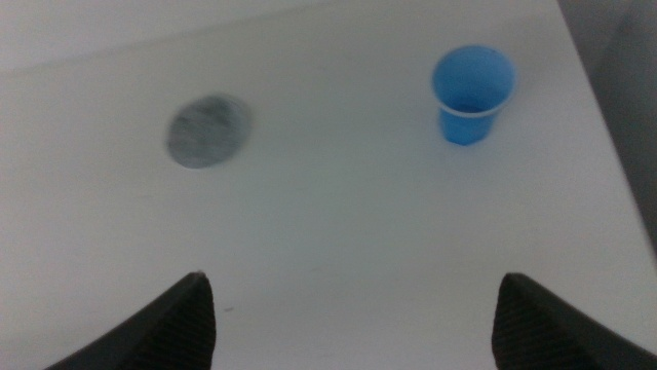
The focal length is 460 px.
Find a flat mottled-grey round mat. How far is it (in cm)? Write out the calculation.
Position in the image: (206, 131)
Edges: (167, 147), (250, 114)
Apparent size = sqrt((250 - 167)^2 + (147 - 114)^2) = 89 px
Actual size: about 10.1 cm
Depth = focal length * actual size / apparent size = 460 * 10.1 / 89 = 52.2 cm
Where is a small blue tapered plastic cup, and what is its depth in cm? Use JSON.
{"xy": [471, 93], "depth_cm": 43.9}
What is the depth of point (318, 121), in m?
0.502
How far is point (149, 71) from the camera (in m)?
0.582
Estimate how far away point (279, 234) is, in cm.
45.6
